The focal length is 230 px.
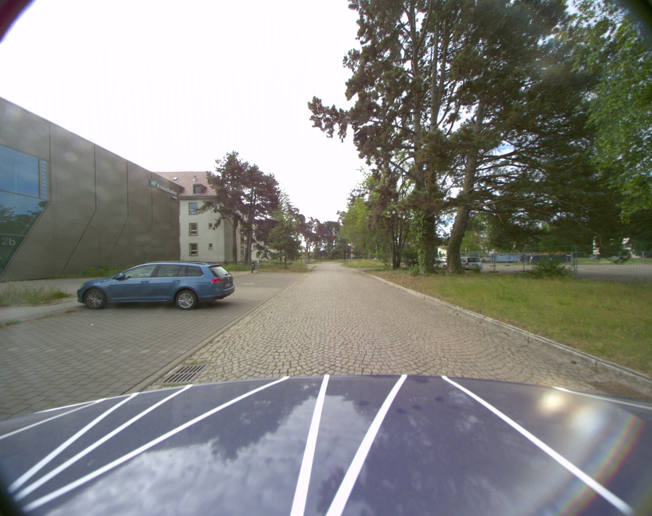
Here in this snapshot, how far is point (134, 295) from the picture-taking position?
682 cm

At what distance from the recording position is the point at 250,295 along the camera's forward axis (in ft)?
35.2

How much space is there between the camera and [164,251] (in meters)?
24.2

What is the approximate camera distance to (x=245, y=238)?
159ft

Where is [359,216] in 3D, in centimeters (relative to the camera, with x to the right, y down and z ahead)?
(320, -435, 2287)

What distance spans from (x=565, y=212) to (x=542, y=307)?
723 centimetres

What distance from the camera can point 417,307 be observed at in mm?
7853

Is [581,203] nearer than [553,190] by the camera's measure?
Yes

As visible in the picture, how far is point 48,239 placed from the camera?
14179 millimetres

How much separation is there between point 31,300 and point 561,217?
2144 centimetres

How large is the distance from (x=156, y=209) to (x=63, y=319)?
2080cm

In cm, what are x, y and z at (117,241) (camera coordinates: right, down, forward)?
(-1729, -157, 1887)

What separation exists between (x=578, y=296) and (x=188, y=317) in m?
12.4

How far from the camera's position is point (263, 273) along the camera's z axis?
81.4ft

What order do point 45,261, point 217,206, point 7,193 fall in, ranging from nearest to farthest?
point 7,193, point 45,261, point 217,206

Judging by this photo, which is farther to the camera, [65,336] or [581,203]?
[581,203]

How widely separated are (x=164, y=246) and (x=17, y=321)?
67.7 ft

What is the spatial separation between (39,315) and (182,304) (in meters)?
3.86

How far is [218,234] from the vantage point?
127ft

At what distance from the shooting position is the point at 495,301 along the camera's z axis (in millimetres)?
7087

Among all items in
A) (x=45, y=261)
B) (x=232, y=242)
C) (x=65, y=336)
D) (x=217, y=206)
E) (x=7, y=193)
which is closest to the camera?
(x=65, y=336)

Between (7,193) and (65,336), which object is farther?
(7,193)

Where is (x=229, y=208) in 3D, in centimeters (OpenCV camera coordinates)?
(-1307, -692, 3072)
